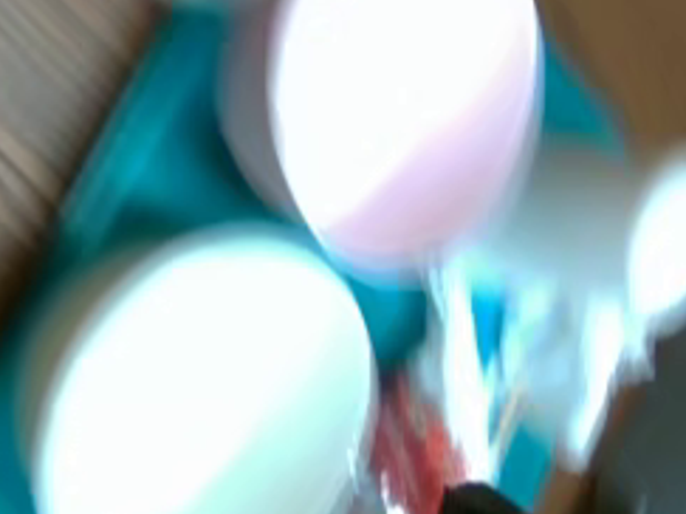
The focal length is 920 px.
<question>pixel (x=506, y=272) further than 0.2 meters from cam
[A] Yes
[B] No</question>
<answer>[A]</answer>
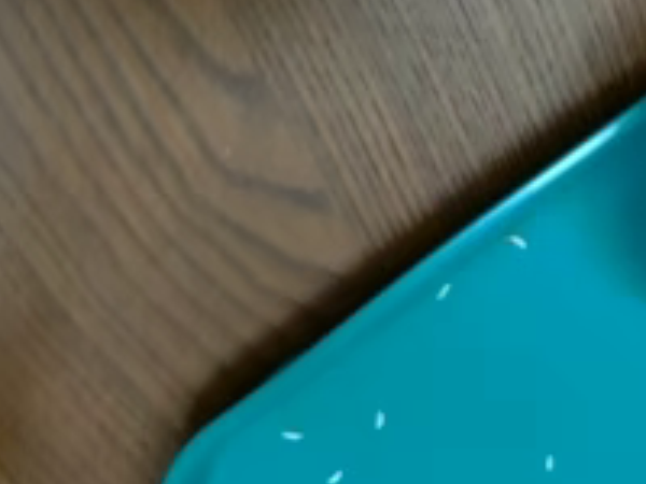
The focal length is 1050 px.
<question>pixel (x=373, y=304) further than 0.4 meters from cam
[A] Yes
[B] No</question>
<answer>[B]</answer>
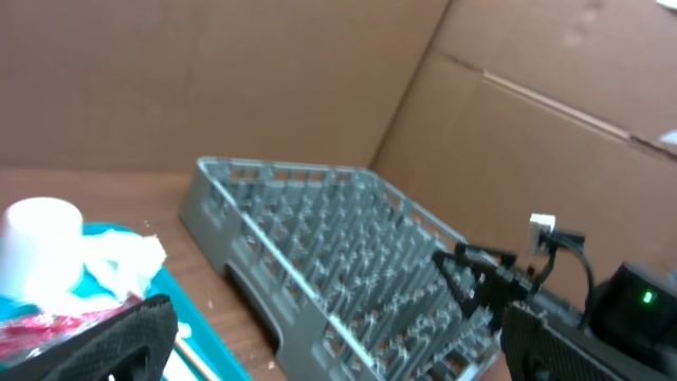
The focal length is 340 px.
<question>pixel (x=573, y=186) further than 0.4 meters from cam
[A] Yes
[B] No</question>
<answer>[A]</answer>
